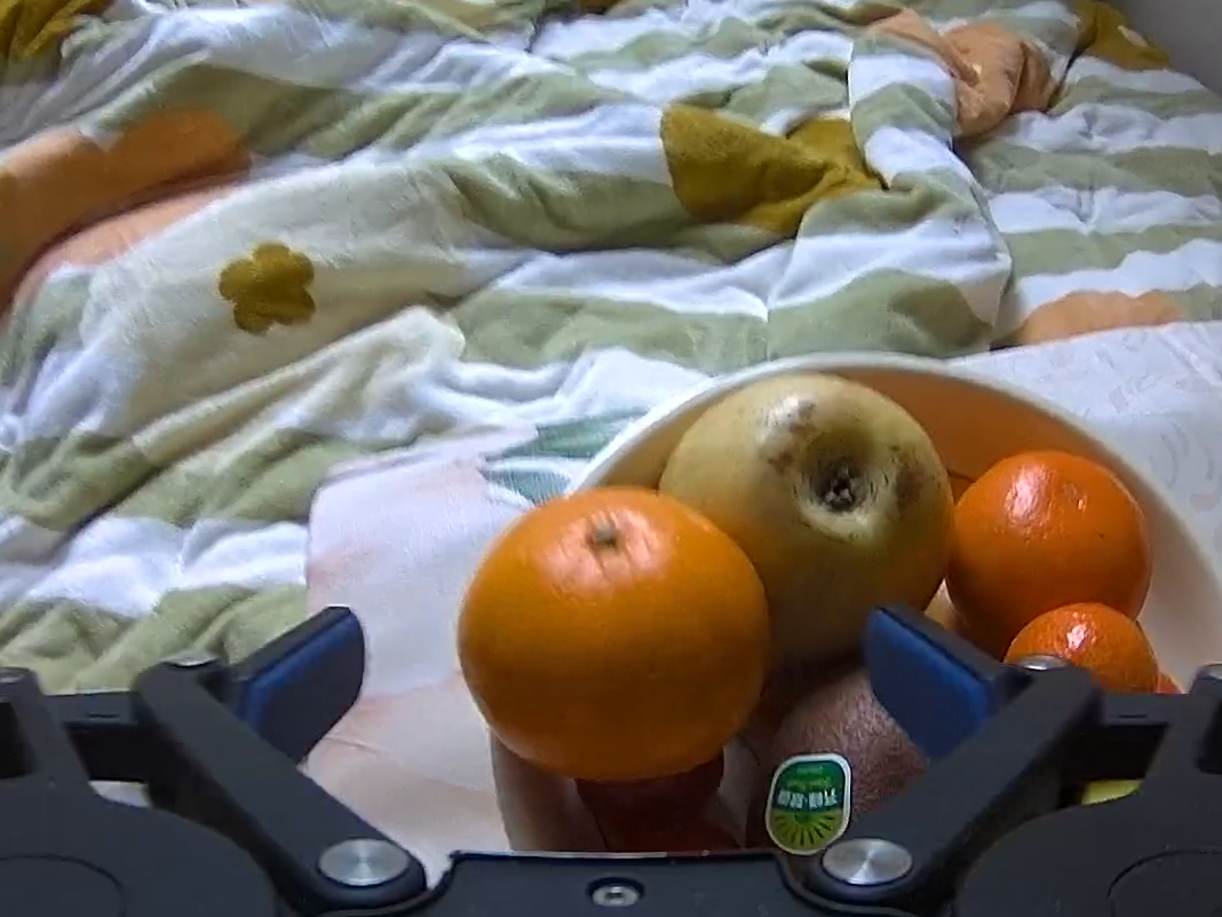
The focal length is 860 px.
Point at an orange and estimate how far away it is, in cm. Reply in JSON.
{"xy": [615, 631], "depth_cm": 13.6}
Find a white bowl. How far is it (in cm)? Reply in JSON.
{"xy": [1175, 528], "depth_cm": 19.9}
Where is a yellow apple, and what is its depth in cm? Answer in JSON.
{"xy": [815, 493], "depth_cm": 17.3}
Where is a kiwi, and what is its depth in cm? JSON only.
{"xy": [843, 740], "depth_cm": 15.4}
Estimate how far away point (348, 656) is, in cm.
12.9
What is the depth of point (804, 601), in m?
0.17
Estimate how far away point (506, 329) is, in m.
0.55
